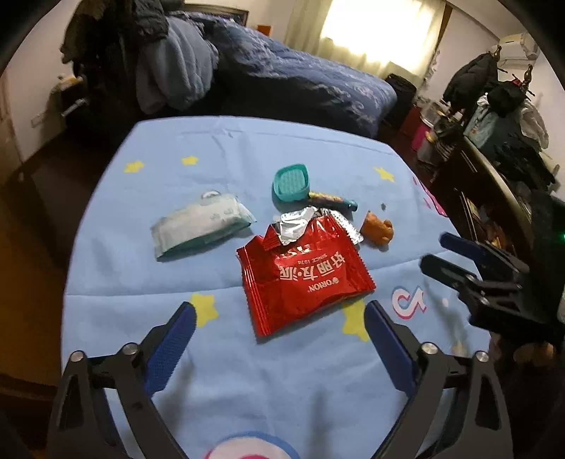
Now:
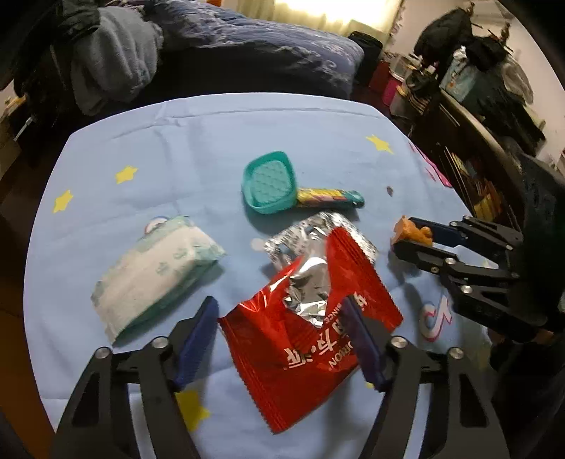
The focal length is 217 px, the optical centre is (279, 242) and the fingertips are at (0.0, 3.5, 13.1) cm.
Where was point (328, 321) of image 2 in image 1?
[314, 262]
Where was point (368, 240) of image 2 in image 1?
[357, 230]
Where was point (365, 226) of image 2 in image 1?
[356, 223]
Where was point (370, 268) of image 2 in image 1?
[351, 244]
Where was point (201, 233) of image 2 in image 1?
[242, 206]
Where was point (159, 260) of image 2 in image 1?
[213, 212]
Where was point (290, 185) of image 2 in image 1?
[305, 184]
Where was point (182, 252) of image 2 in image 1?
[229, 211]
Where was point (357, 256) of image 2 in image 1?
[342, 234]
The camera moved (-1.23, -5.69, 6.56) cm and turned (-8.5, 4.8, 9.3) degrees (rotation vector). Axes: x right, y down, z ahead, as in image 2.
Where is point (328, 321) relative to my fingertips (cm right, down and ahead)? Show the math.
Match in image 1: (314, 262)
Lens distortion: small
With the camera's turn undone = (314, 262) rotated by (8.5, -4.8, -9.3) degrees = (296, 225)
Parallax in y = 225 - 321 = -96 px
Pixels from centre = 225 - 242 = -17 px
Depth = (focal length * move down - pixels from centre * move ahead) / parallax = (217 * (-5.69) - (-17) * 6.56) / (-96) = (-1234.73 - (-111.52)) / (-96) = -1123.21 / (-96) = 11.7 cm
Right of the camera ≈ 2.9 cm
Down from the camera ≈ 4.6 cm
Offset = (right, down, depth) - fingertips = (2.9, 4.6, 11.7) - (0.0, 3.5, 13.1) = (2.9, 1.1, -1.4) cm
Between the fingers? maybe
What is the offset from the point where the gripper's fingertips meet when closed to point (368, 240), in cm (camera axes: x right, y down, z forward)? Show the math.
Match in image 1: (357, 230)
Lens distortion: small
With the camera's turn undone = (357, 230) rotated by (8.5, -4.8, -9.3) degrees = (333, 187)
Parallax in y = 187 - 240 = -53 px
Pixels from centre = 187 - 242 = -55 px
Depth = (focal length * move down - pixels from centre * move ahead) / parallax = (217 * (-5.69) - (-55) * 6.56) / (-53) = (-1234.73 - (-360.8)) / (-53) = -873.93 / (-53) = 16.5 cm
Right of the camera ≈ 7.2 cm
Down from the camera ≈ -0.2 cm
Offset = (right, down, depth) - fingertips = (7.2, -0.2, 16.5) - (0.0, 3.5, 13.1) = (7.2, -3.7, 3.4) cm
Between the fingers? no
